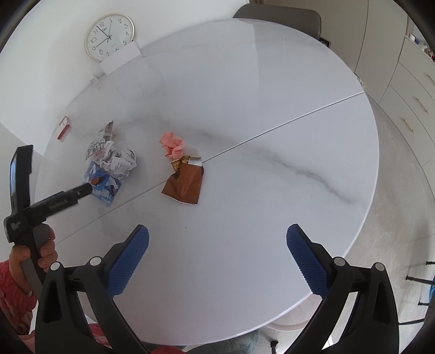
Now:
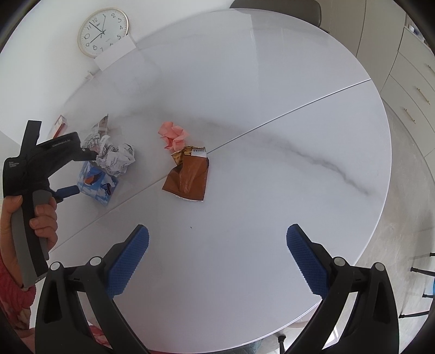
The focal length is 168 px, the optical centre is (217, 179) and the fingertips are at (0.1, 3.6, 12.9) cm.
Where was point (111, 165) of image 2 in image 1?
[115, 169]
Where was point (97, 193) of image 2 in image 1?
[101, 193]
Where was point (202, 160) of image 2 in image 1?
[198, 168]
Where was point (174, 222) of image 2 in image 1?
[171, 223]
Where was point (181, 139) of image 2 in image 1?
[180, 148]
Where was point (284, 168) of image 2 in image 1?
[271, 177]
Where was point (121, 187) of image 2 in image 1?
[123, 189]
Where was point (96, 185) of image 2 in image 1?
[100, 186]
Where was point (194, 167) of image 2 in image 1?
[190, 174]
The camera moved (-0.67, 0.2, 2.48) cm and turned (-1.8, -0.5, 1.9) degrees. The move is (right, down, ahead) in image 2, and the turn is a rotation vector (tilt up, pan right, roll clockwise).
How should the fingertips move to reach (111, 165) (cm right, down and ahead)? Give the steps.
Match in image 1: (115, 169)
Lens distortion: too large to triangulate
Depth ≈ 20.6 cm
Right of the camera ≈ -15.3 cm
Down from the camera ≈ -2.0 cm
Offset = (right, down, depth) - fingertips = (-15.3, -2.0, 20.6) - (0.1, 3.6, 12.9) = (-15.4, -5.6, 7.7) cm
Would the fingertips close on that exact spot? no
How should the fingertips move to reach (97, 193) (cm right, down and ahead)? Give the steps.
Match in image 1: (101, 193)
Lens distortion: too large to triangulate
Depth ≈ 23.1 cm
Right of the camera ≈ -20.2 cm
Down from the camera ≈ 2.3 cm
Offset = (right, down, depth) - fingertips = (-20.2, 2.3, 23.1) - (0.1, 3.6, 12.9) = (-20.3, -1.3, 10.2) cm
Would the fingertips close on that exact spot? no
